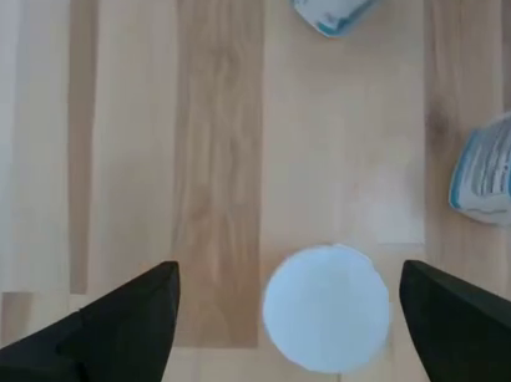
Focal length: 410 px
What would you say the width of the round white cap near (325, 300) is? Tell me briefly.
The round white cap near (325, 300) is roughly 4.4 cm across.
